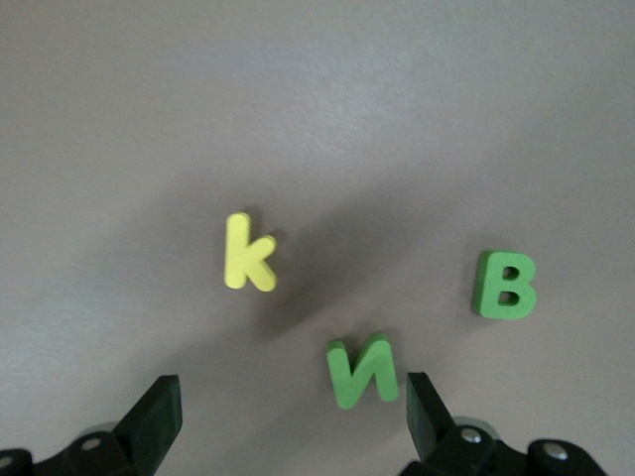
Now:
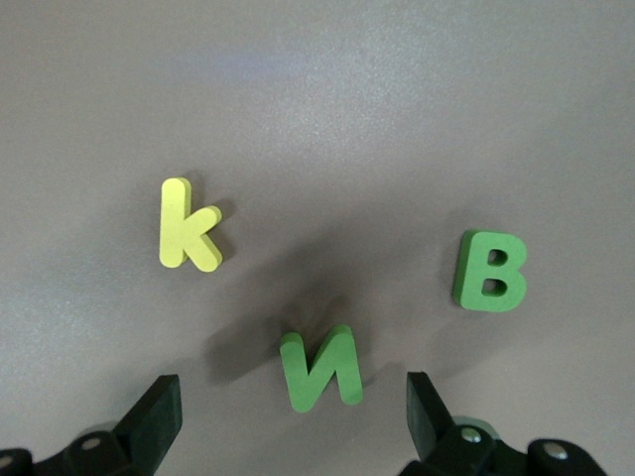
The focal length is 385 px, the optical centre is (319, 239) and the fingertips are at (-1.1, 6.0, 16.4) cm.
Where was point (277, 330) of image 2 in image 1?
[323, 339]
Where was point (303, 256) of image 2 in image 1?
[345, 275]
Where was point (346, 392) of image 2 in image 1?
[384, 390]
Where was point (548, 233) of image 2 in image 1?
[553, 251]
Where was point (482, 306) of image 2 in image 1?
[499, 315]
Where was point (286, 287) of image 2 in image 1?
[330, 301]
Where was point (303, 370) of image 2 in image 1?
[347, 373]
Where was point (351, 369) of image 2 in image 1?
[388, 371]
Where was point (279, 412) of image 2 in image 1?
[325, 409]
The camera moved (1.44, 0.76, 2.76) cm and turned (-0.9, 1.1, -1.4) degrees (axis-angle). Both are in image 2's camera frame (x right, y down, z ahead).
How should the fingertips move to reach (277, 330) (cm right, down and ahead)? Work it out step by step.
In image 1: (323, 339)
Lens distortion: small
With the camera's turn undone = (323, 339) rotated by (0.9, -1.1, 1.4) degrees = (313, 333)
Shift in x = 313 - 277 = 36 px
Pixels from centre = 313 - 319 = -6 px
Depth = (focal length · move right - pixels from centre · move ahead) / shift = (385 · 1.44 - (-6) · 2.76) / 36 = (554.4 - (-16.56)) / 36 = 570.96 / 36 = 15.9 cm
Right of the camera = (x - centre x) · depth / focal length = (277 - 319) · 15.9 / 385 = -1.7 cm
Down from the camera = (y - centre y) · depth / focal length = (330 - 239) · 15.9 / 385 = 3.8 cm
Offset = (right, down, depth) - fingertips = (-1.7, 3.8, 15.9) - (-1.1, 6.0, 16.4) = (-0.6, -2.2, -0.5) cm
Between the fingers? no
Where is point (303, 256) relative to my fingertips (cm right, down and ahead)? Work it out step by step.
In image 1: (345, 275)
Lens distortion: small
With the camera's turn undone = (345, 275) rotated by (0.9, -1.1, 1.4) degrees = (337, 269)
Shift in x = 337 - 303 = 34 px
Pixels from centre = 337 - 319 = 18 px
Depth = (focal length · move right - pixels from centre · move ahead) / shift = (385 · 1.44 - 18 · 2.76) / 34 = (554.4 - 49.68) / 34 = 504.72 / 34 = 14.8 cm
Right of the camera = (x - centre x) · depth / focal length = (303 - 319) · 14.8 / 385 = -0.6 cm
Down from the camera = (y - centre y) · depth / focal length = (256 - 239) · 14.8 / 385 = 0.7 cm
Offset = (right, down, depth) - fingertips = (-0.6, 0.7, 14.8) - (-1.1, 6.0, 16.4) = (0.5, -5.3, -1.6) cm
Between the fingers? no
